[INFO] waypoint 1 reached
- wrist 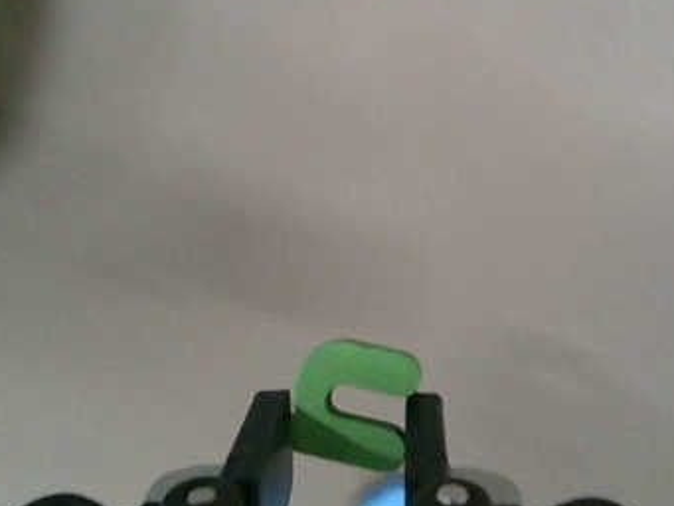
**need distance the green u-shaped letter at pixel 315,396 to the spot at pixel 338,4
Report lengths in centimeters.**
That's roughly 10.6 centimetres.

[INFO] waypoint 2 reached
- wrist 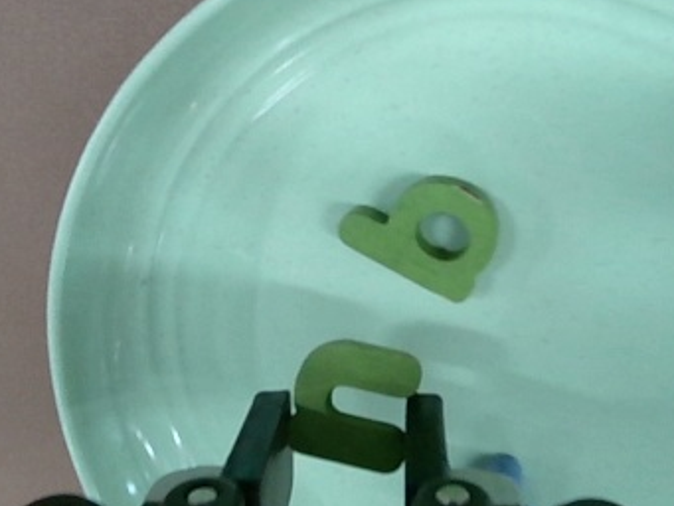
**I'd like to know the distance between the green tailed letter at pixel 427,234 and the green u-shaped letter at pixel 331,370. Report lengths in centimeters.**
That's roughly 3.7 centimetres.

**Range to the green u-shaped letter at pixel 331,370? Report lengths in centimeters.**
Depth: 15.9 centimetres.

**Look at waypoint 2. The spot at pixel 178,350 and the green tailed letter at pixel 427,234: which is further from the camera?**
I think the spot at pixel 178,350.

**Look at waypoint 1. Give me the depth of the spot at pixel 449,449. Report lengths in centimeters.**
Maybe 24.1 centimetres.

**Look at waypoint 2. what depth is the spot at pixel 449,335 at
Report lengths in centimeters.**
It's about 18.0 centimetres away.

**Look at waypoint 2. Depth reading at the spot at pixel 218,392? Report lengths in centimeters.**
Approximately 20.0 centimetres.

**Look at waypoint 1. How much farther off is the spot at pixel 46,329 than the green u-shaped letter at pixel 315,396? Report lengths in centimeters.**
About 9.4 centimetres.

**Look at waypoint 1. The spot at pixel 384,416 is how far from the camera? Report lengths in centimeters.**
That's 20.4 centimetres.

